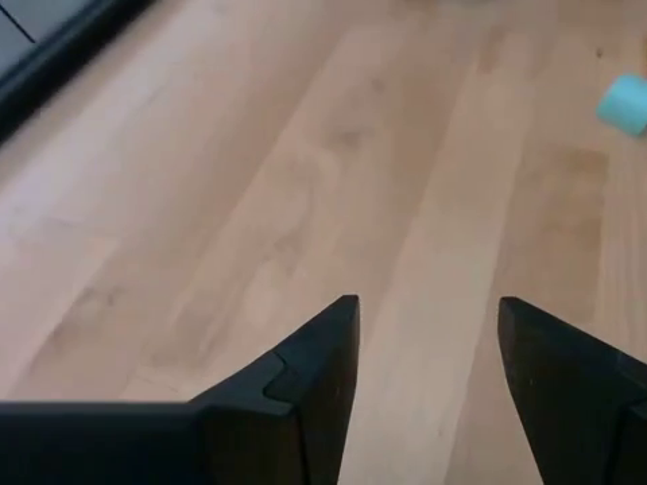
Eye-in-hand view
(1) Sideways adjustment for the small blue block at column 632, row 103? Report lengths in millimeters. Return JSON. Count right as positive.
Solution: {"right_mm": 130}
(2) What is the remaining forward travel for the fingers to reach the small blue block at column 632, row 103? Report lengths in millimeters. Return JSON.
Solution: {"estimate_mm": 168}
